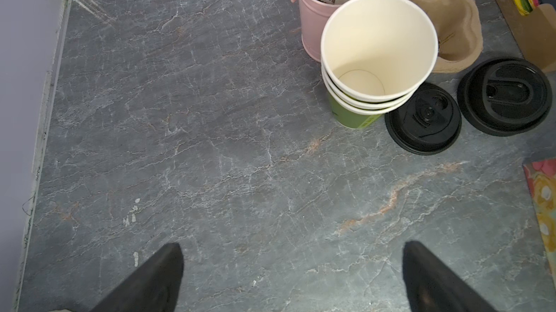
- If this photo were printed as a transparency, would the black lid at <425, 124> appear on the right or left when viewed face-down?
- Left
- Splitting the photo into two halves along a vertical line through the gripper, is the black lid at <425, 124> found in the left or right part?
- Right
